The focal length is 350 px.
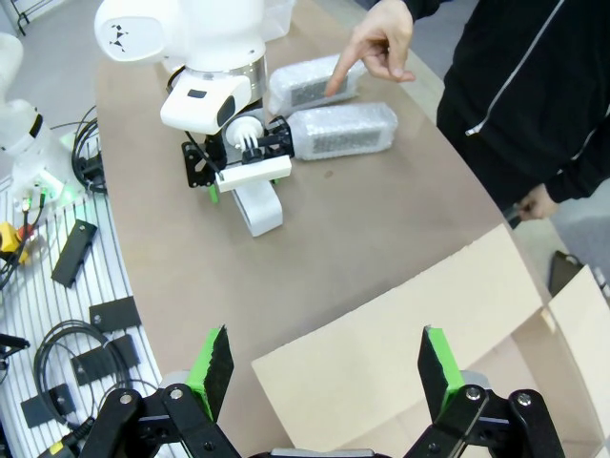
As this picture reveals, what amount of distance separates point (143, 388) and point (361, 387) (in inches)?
17.13

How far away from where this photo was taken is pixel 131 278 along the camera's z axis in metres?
0.479

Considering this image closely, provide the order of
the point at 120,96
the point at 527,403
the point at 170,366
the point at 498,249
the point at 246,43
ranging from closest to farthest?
the point at 527,403 < the point at 246,43 < the point at 498,249 < the point at 170,366 < the point at 120,96

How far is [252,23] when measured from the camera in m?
0.272

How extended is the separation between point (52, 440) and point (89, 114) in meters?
1.840

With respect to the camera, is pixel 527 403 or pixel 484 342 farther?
pixel 484 342

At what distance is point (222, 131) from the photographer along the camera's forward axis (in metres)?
0.348

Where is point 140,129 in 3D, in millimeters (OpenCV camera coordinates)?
(-318, -208, 593)

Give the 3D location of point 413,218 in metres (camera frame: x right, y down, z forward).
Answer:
(0.170, -0.030, 0.525)

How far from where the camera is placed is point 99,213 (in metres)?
0.683

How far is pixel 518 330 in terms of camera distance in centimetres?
42.2

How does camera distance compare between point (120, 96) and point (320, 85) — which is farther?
point (120, 96)

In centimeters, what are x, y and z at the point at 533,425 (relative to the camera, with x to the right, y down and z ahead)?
(6.4, 5.3, 7.1)

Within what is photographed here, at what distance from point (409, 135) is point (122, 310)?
24.82 inches

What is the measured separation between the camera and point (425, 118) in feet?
2.001

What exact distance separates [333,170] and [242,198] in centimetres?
17.4

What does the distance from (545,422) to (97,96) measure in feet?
2.825

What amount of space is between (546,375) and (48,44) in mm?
3815

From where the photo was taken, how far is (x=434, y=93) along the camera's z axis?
177.6 cm

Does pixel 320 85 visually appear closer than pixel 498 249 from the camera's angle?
No

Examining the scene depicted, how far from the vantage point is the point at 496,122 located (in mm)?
575

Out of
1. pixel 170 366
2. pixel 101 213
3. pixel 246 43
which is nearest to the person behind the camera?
pixel 246 43

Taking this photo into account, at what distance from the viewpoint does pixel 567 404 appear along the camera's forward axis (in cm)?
35.5
